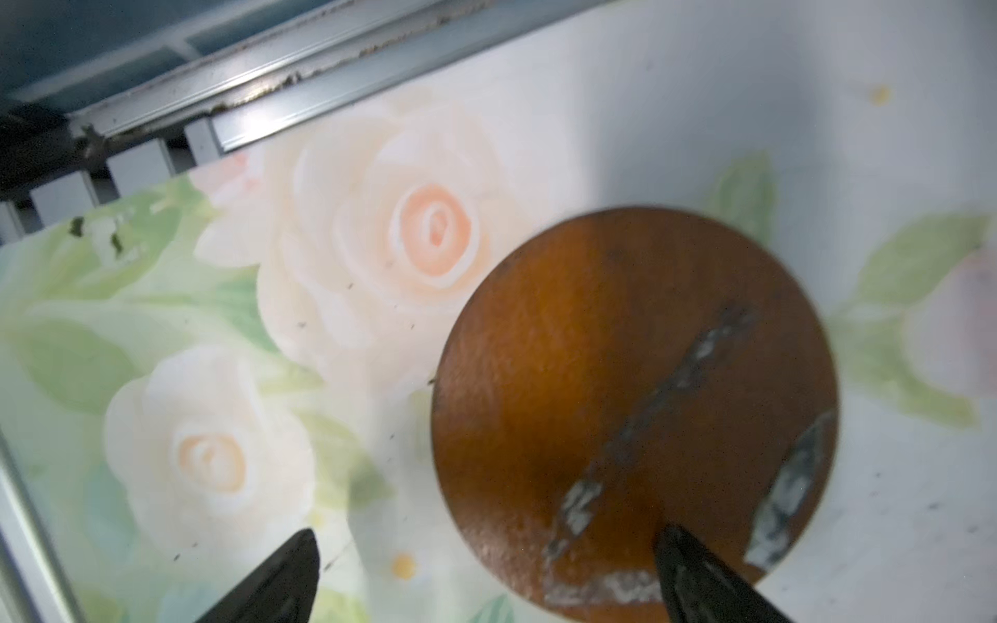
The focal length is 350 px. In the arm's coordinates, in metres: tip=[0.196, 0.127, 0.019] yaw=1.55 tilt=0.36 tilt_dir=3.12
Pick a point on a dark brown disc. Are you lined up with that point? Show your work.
Dark brown disc: pixel (583, 321)
Where the gripper would land: (483, 521)
Offset right in the image ≈ 0.028 m
Offset up in the image ≈ 0.055 m
Image right, in the arm's axes = (cos(yaw), sin(yaw)) = (cos(1.55), sin(1.55)) = (0.021, 1.000)
Image up, in the arm's axes = (-sin(yaw), cos(yaw)) = (-1.000, 0.021)
Move = offset right × image right + offset up × image up = 0.028 × (0.021, 1.000) + 0.055 × (-1.000, 0.021) = (-0.054, 0.029) m
New position = tip + move = (0.196, 0.127) + (-0.054, 0.029) = (0.142, 0.156) m
Distance to move = √((-0.054)² + 0.029²) = 0.061 m
Lined up (within 0.02 m)? 0.061 ≥ 0.02, so no
